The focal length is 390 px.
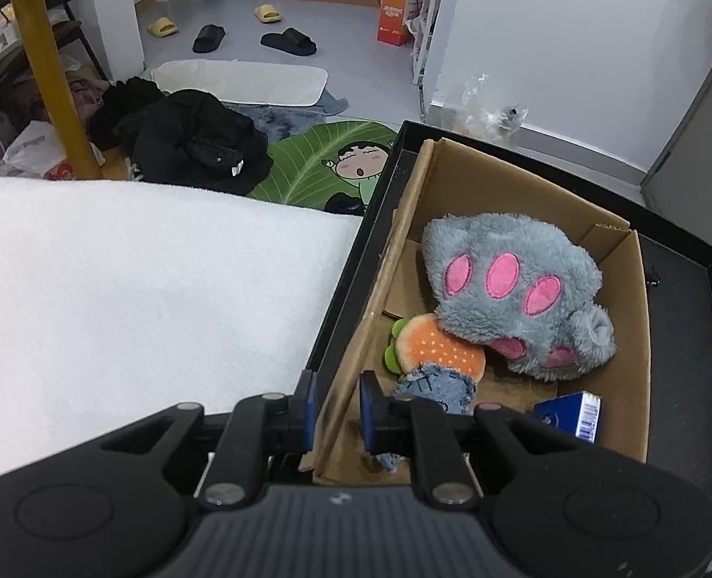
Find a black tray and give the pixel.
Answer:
[680, 304]

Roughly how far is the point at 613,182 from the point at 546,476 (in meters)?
1.491

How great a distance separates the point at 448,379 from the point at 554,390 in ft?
0.325

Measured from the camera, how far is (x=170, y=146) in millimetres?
737

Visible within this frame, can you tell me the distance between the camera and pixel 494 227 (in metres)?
0.227

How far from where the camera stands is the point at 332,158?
3.302 feet

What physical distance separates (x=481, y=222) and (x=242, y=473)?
210 mm

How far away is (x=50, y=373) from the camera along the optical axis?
0.685 ft

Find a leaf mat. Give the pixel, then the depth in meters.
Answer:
[324,157], 1.002 meters

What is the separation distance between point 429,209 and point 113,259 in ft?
0.784

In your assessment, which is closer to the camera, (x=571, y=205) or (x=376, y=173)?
(x=571, y=205)

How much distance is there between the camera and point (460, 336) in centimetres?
21.1

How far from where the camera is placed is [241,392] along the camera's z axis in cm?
22.5

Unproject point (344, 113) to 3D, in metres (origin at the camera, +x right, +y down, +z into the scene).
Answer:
(-0.033, -0.542, 1.127)

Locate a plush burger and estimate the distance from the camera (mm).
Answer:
(429,349), 216 mm

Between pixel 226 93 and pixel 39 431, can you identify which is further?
pixel 226 93

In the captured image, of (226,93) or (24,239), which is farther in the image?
(226,93)

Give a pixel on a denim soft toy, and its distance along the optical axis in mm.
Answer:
(437, 388), 199 mm

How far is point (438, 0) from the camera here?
0.979m

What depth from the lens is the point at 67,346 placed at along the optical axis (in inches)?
8.72

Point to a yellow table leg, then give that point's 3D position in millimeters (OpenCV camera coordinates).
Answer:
(51,79), at (-646, -452, 553)

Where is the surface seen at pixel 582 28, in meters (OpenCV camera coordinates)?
(0.649, -0.729, 0.780)

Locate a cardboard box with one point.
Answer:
(513, 184)
